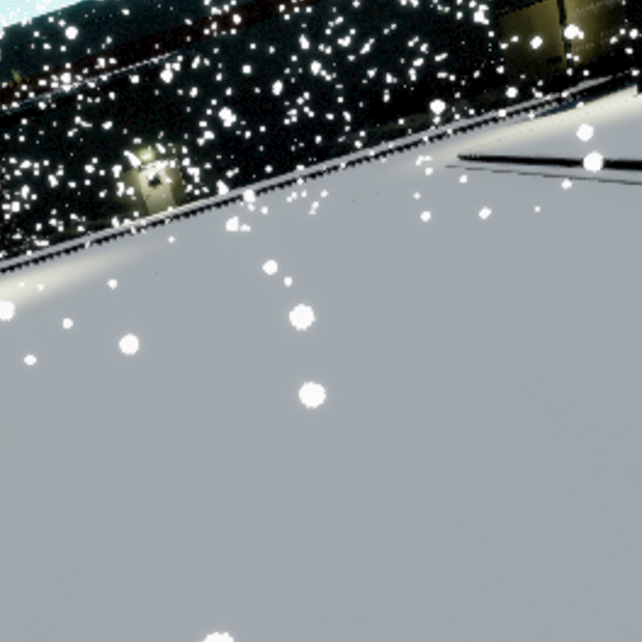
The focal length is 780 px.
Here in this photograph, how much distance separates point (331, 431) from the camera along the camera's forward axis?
257 inches

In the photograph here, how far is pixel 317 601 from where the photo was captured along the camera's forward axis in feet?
13.7

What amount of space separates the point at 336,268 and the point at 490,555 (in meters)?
9.56

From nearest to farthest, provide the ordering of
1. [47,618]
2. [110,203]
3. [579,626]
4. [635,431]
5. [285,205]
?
[579,626] < [47,618] < [635,431] < [285,205] < [110,203]

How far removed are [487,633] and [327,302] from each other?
309 inches

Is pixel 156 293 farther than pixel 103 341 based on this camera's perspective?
Yes

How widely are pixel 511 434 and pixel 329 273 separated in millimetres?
7921

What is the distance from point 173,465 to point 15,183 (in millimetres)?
38219

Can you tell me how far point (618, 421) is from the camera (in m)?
5.47

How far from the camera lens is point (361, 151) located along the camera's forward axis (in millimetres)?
40642

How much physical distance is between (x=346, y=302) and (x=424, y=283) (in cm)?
106

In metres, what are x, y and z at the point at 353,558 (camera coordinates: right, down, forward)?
(0.18, 1.39, 4.52)

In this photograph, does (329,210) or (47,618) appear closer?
(47,618)

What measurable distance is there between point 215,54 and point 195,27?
5.25 ft

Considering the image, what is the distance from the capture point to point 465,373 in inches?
278

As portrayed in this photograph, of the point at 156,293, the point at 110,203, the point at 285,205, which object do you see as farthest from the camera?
the point at 110,203

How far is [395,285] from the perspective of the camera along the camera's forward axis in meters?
11.1

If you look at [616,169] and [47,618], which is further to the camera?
[616,169]

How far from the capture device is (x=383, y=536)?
15.4 ft

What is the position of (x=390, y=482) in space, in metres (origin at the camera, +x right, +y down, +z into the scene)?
(0.46, 1.12, 5.37)

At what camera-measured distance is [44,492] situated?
679cm

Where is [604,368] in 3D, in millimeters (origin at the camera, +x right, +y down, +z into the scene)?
(2171, 395, 6411)

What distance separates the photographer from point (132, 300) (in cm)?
1649
